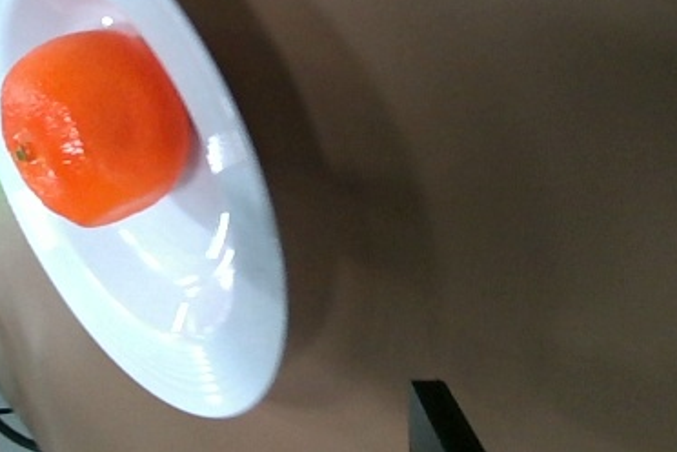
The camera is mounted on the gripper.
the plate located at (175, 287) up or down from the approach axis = down
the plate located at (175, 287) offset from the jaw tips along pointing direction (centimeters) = 13.8
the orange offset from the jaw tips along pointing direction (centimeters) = 8.1
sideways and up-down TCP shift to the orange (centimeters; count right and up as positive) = [-4.0, 5.1]
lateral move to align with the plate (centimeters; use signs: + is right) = -2.0
